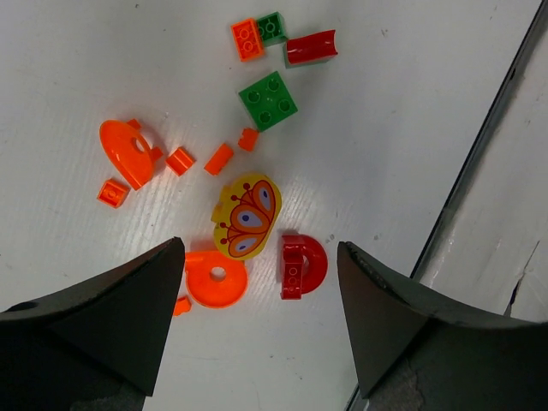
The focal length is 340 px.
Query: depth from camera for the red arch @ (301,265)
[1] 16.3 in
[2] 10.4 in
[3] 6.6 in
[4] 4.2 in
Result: [2]
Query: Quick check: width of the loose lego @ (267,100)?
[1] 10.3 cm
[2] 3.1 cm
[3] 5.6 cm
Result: [2]
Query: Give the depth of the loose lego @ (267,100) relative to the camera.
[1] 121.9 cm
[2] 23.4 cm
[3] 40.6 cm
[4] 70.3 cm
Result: [2]
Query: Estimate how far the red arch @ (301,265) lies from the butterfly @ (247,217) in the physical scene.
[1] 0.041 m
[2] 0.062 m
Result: [2]
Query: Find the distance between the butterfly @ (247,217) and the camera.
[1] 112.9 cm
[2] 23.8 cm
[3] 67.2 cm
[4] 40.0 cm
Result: [2]
